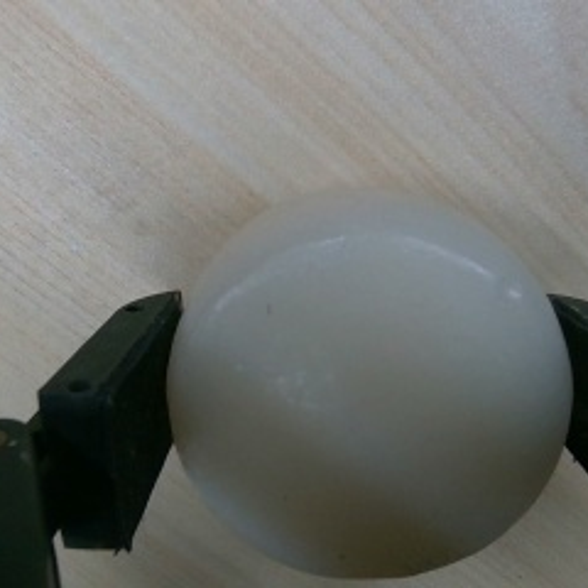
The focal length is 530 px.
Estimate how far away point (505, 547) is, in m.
0.132
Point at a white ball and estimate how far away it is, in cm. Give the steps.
Position in the image: (371, 380)
Edge pixels: (170, 385), (569, 385)
Apparent span = 569 − 170 = 399 px
Physical span ≈ 6.1 cm
Depth = focal length × physical span ÷ apparent span = 530 × 6.1 ÷ 399 = 8.1 cm
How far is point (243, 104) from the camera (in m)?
0.104
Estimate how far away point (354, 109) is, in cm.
10.4
